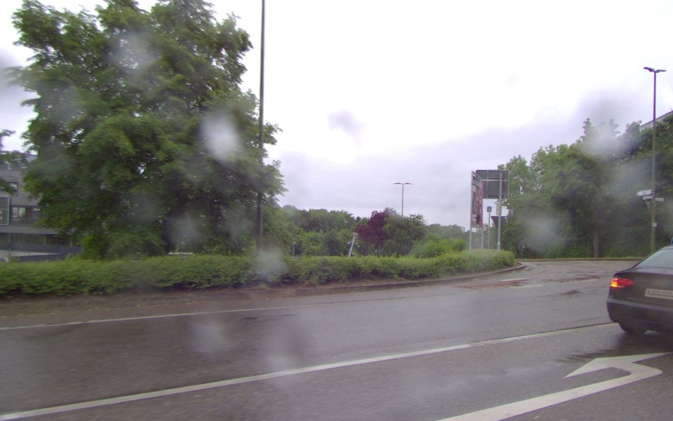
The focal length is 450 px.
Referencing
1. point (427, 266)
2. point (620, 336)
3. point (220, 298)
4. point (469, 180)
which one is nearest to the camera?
point (620, 336)

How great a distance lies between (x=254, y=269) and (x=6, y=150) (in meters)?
6.24

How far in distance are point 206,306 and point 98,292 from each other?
2.05 metres

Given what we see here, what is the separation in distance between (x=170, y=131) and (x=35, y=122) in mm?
3324

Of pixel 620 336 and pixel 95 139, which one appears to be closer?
pixel 620 336

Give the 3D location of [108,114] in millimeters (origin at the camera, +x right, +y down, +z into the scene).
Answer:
(-4668, -1879, 9097)

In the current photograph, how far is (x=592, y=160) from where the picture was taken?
1523 inches

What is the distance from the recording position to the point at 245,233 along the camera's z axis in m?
14.8

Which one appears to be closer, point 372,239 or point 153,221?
point 153,221

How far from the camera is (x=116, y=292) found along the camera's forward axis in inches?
320

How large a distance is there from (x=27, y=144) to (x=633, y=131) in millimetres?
42873

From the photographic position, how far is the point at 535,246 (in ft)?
157

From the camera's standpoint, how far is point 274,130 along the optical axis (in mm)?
14970

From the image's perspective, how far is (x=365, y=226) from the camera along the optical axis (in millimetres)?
46689

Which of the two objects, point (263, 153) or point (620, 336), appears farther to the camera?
point (263, 153)

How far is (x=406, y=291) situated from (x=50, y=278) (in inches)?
295

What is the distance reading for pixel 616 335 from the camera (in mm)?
6300

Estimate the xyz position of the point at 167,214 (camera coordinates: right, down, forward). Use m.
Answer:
(-4.25, 0.10, 11.08)

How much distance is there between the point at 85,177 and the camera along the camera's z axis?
999 cm

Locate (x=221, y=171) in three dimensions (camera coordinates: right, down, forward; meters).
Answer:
(-2.57, -0.83, 9.92)

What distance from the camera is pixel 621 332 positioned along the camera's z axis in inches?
236

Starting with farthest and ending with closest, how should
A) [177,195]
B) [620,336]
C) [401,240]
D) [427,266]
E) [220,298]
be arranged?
[401,240] > [427,266] > [177,195] > [220,298] > [620,336]

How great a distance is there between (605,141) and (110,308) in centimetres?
4182
